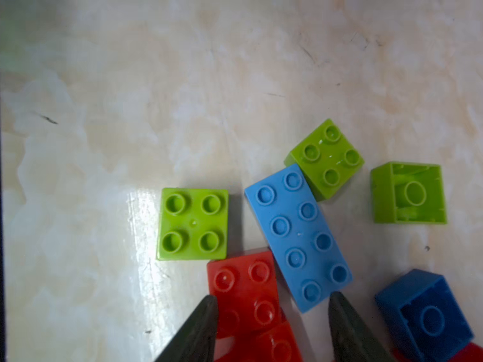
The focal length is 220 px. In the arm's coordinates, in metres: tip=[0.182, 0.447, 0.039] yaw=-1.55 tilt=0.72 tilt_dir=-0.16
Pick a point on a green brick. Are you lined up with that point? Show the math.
Green brick: pixel (408, 196)
Where the gripper would land if lowered straight down: (273, 303)
Error right in the image: about 0.079 m
Error up in the image: about 0.050 m
Image right, in the arm's axes = (cos(yaw), sin(yaw)) = (cos(-1.55), sin(-1.55)) = (0.021, -1.000)
Image up, in the arm's axes = (-sin(yaw), cos(yaw)) = (1.000, 0.021)
Move = error right * image right + error up * image up = 0.079 * (0.021, -1.000) + 0.050 * (1.000, 0.021) = (0.052, -0.078) m
New position = tip + move = (0.182, 0.447) + (0.052, -0.078) = (0.234, 0.369) m
Length of the move = sqrt(0.052^2 + (-0.078)^2) = 0.094 m
Lined up (within 0.02 m)? 0.094 >= 0.02, so no
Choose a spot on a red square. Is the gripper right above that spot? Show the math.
Red square: pixel (241, 277)
Where the gripper would land if lowered straight down: (273, 303)
Error right in the image: about -0.015 m
Error up in the image: about 0.010 m
Image right, in the arm's axes = (cos(yaw), sin(yaw)) = (cos(-1.55), sin(-1.55)) = (0.021, -1.000)
Image up, in the arm's axes = (-sin(yaw), cos(yaw)) = (1.000, 0.021)
Move = error right * image right + error up * image up = -0.015 * (0.021, -1.000) + 0.010 * (1.000, 0.021) = (0.010, 0.015) m
New position = tip + move = (0.182, 0.447) + (0.010, 0.015) = (0.192, 0.462) m
Length of the move = sqrt(0.010^2 + 0.015^2) = 0.018 m
Lined up (within 0.02 m)? 0.018 < 0.02, so yes
